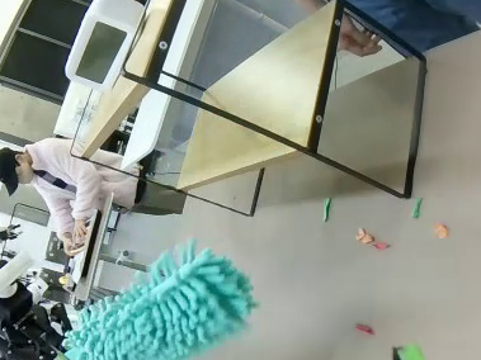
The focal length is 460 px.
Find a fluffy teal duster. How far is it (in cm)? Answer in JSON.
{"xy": [191, 303], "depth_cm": 44.3}
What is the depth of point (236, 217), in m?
0.942
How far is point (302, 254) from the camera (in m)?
0.703
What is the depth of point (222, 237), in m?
0.971
